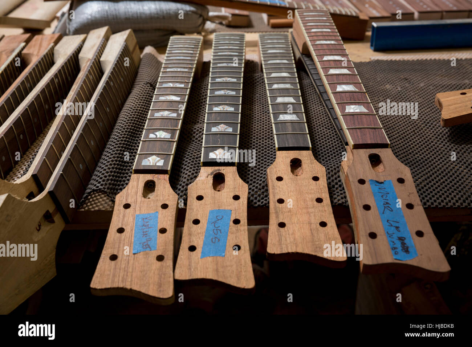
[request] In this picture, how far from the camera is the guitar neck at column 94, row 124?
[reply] 71.1cm
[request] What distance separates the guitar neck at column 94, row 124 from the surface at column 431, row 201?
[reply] 43.8cm
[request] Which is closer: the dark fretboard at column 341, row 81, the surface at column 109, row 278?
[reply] The surface at column 109, row 278
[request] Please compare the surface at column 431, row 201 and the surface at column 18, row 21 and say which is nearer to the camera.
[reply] The surface at column 431, row 201
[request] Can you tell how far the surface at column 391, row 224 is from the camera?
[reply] 58.2cm
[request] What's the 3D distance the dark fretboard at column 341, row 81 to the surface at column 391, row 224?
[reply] 26.8cm
